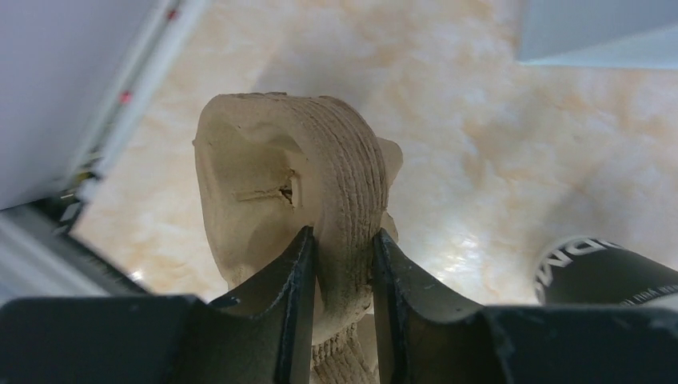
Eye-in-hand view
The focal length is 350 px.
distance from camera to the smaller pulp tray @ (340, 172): 120 mm.
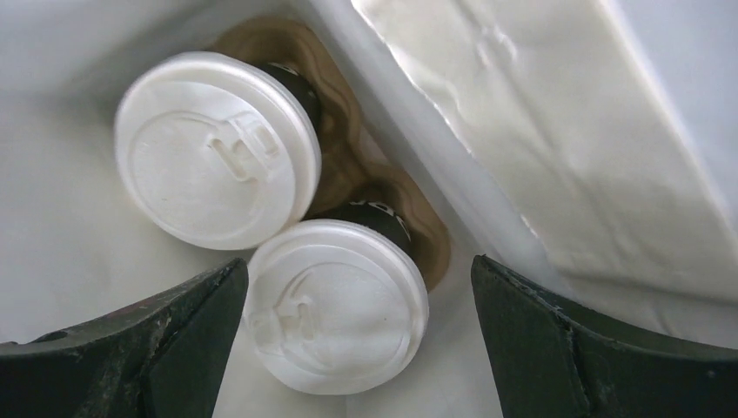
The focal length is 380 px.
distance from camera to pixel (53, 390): 56 mm.
